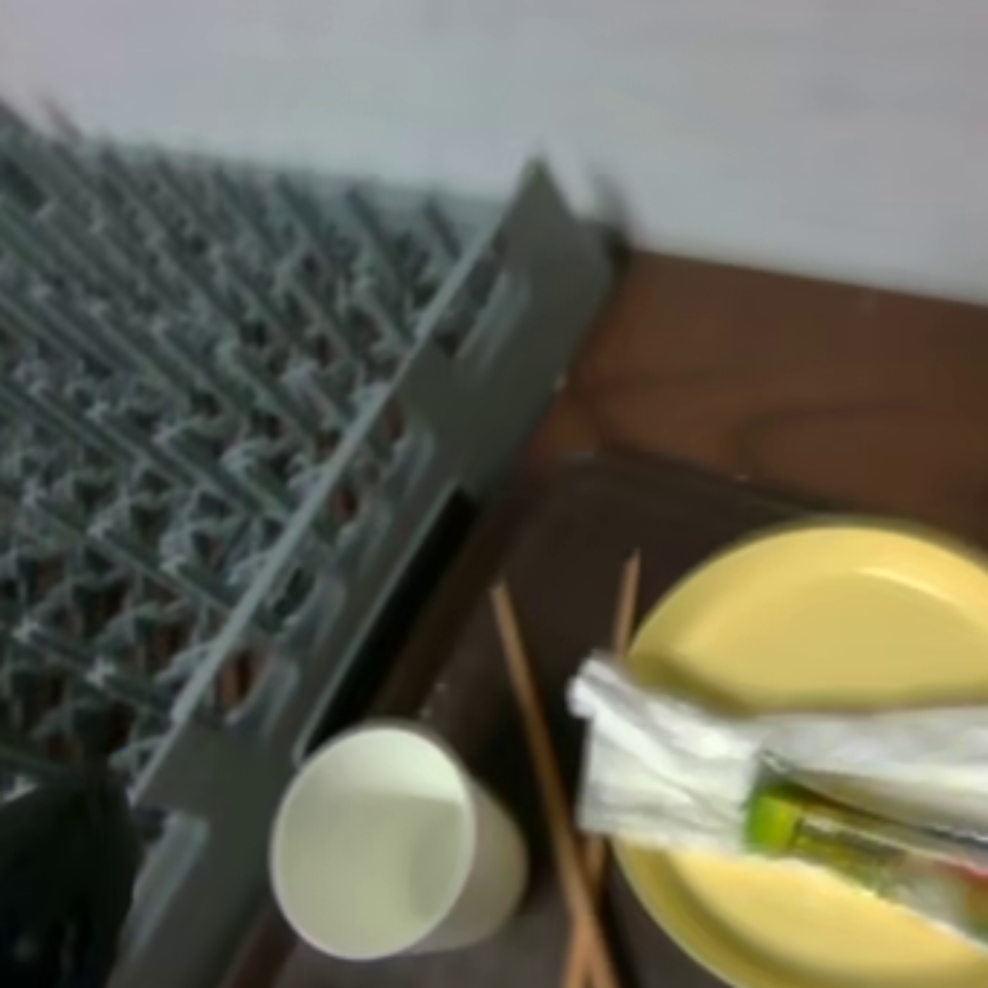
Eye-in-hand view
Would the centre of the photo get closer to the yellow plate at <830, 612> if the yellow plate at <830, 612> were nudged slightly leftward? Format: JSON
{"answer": "yes"}
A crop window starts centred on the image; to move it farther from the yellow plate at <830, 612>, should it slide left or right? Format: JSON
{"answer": "left"}
